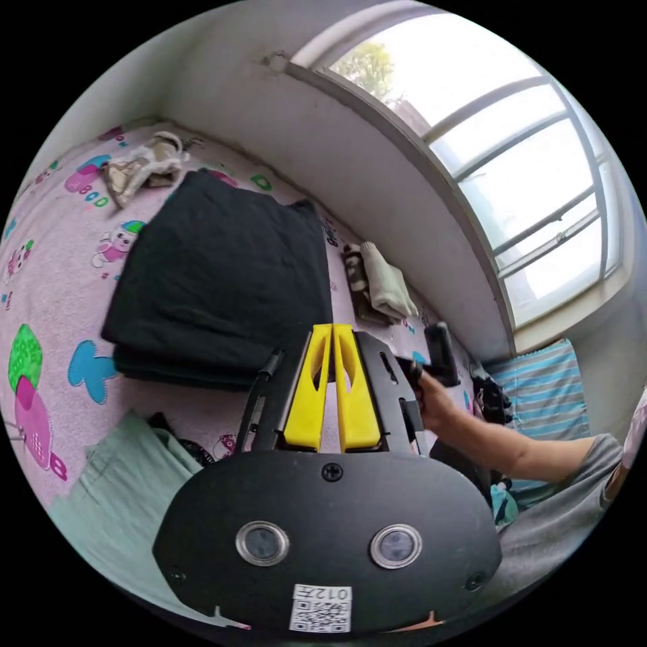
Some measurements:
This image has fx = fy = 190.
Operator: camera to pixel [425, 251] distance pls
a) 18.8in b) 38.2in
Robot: b
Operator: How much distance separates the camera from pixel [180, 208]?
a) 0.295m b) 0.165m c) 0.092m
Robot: b
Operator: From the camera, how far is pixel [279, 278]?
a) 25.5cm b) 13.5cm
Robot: a
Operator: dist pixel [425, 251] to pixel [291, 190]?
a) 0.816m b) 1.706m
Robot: a
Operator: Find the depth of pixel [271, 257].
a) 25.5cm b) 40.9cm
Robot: a
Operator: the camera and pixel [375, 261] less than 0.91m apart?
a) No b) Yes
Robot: b
